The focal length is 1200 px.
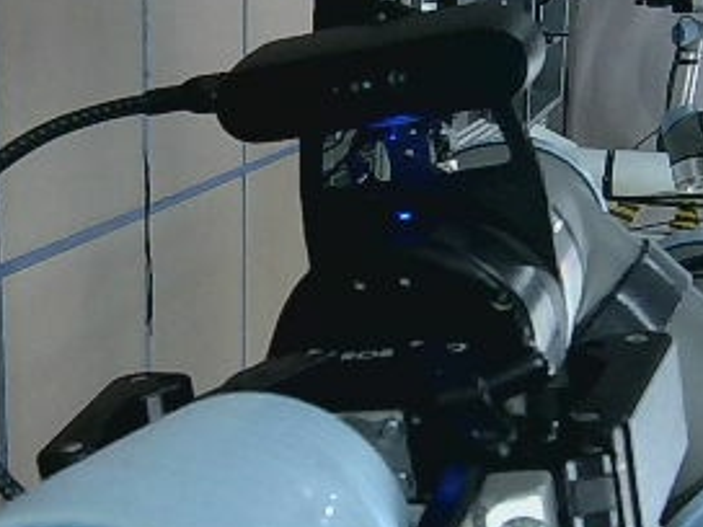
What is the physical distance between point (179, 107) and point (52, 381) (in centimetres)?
61.9

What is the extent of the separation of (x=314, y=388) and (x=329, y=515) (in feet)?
0.314

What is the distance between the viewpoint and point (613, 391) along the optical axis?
9.34 inches

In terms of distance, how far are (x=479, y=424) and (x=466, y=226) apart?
81 mm

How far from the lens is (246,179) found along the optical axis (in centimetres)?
126.9

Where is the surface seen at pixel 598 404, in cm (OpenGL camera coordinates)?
(4.8, -2.7, -23.2)

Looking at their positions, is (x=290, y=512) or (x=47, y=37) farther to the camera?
(x=47, y=37)

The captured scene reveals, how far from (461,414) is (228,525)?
0.101m

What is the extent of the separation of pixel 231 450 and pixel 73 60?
2.529ft

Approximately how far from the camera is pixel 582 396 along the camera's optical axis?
0.784 feet

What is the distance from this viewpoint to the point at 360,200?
0.308m

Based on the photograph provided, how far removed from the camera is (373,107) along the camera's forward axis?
305mm

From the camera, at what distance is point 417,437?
243 mm

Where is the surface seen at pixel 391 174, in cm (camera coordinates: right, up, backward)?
(1.0, 2.3, -30.7)

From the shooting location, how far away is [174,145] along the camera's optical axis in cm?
108.5

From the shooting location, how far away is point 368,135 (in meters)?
0.310

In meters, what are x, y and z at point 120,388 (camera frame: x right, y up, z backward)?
(-0.058, -0.032, -0.301)

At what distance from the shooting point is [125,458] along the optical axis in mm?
169

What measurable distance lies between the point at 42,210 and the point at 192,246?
28.6cm
